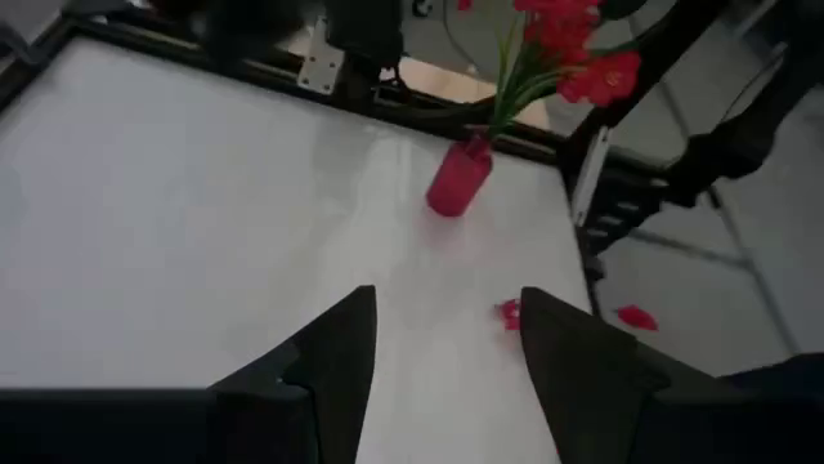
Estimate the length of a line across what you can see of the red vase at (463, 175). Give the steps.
True span ≈ 5.5 cm
Opposite edges: (443, 162), (479, 186)
Apparent span = √((479 - 443)² + (186 - 162)²) = 43 px
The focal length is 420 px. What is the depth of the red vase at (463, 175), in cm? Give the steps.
Depth = focal length · true span / apparent span = 420 · 5.5 / 43 = 53.7 cm
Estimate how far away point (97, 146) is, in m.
0.465
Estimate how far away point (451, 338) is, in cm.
47.4
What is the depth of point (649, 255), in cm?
194.0
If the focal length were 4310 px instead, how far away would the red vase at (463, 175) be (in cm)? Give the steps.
Depth = focal length · true span / apparent span = 4310 · 5.5 / 43 = 551.3 cm
